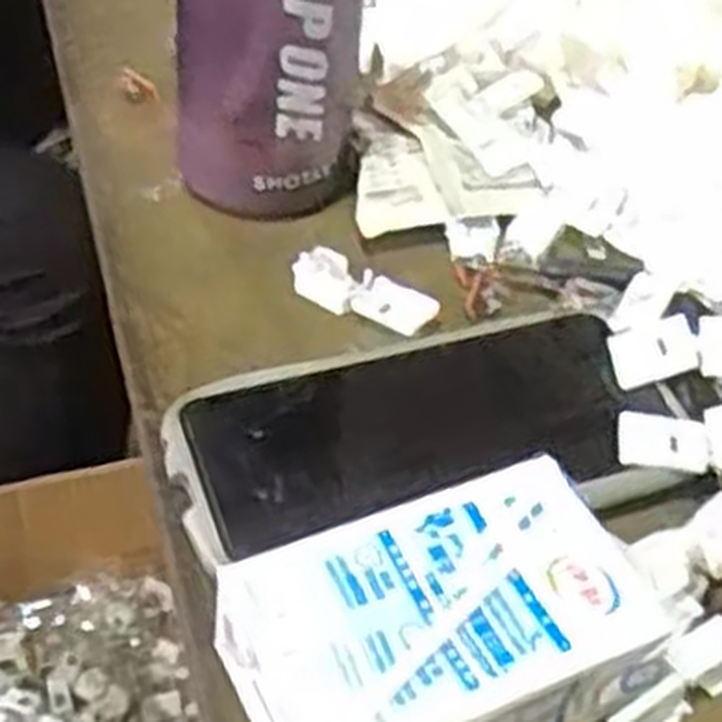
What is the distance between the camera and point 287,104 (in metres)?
0.462

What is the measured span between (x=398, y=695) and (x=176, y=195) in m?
0.255

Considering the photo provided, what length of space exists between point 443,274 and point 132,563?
1.943 feet

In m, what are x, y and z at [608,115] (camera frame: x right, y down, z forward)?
(0.104, -0.104, 0.526)

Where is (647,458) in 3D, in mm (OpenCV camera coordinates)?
(92, 31, 414)

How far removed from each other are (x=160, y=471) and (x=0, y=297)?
0.463 m

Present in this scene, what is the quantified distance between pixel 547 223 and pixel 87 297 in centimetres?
42.2

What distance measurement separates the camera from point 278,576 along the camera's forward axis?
0.339 meters

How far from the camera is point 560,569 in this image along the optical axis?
350 millimetres

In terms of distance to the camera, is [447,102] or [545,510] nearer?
[545,510]

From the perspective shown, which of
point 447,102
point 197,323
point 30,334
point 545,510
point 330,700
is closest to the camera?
point 330,700

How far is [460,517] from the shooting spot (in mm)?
359

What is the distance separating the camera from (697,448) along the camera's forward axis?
41.3cm

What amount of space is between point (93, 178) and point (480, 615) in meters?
0.273

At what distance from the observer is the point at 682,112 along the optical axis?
52.3cm

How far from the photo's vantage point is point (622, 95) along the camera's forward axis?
52.9cm

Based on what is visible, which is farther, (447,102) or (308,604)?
(447,102)

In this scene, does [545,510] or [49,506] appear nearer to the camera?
[545,510]

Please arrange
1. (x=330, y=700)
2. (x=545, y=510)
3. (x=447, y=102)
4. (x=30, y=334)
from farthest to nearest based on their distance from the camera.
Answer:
(x=30, y=334) > (x=447, y=102) > (x=545, y=510) > (x=330, y=700)

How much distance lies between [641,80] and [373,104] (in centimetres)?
11.6

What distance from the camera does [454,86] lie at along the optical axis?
0.544m

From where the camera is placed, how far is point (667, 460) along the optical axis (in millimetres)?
413

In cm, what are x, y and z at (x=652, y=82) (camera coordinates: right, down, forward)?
(12.4, -11.9, 53.4)
